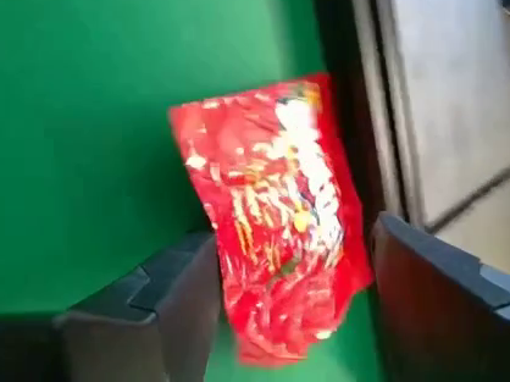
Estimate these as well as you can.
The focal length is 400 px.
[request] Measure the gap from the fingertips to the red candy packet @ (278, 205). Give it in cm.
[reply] ~1.4 cm
